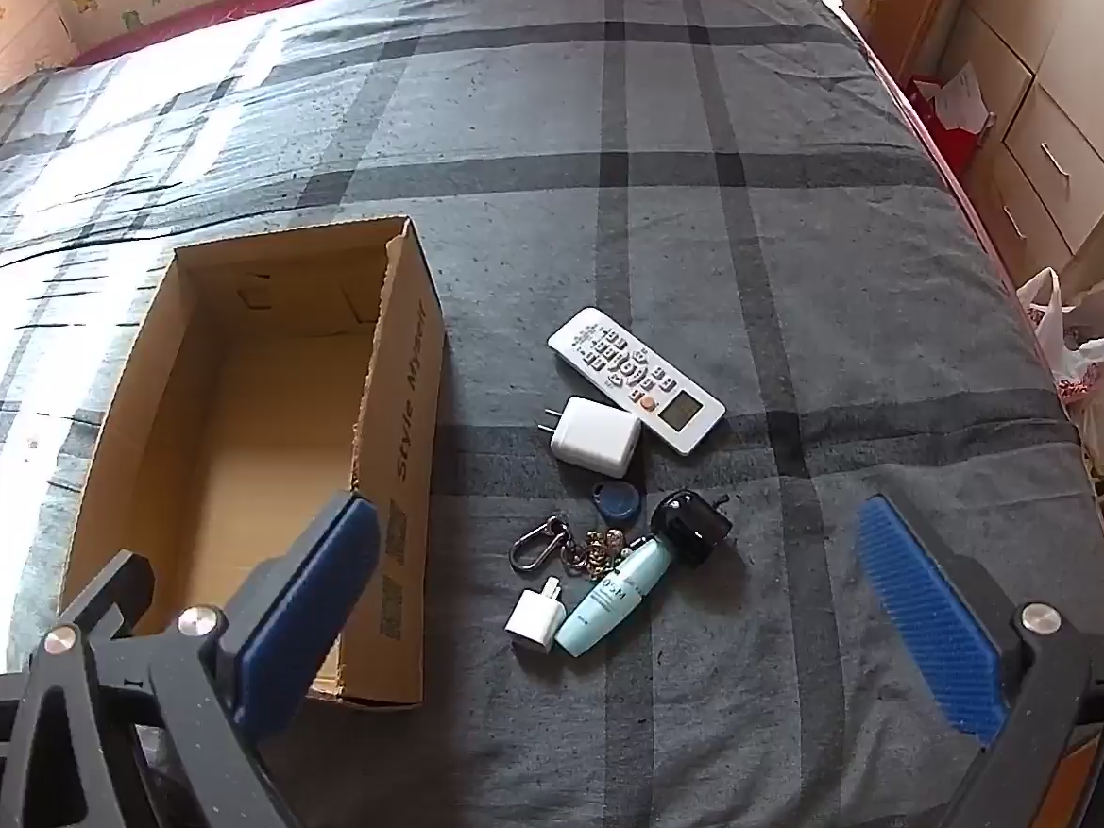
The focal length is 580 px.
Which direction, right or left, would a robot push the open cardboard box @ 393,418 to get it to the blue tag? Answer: right
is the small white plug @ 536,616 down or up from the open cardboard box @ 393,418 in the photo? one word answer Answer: down
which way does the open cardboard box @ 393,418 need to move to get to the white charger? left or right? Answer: right
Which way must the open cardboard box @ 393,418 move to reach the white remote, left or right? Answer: right
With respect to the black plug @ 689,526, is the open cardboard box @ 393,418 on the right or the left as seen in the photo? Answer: left
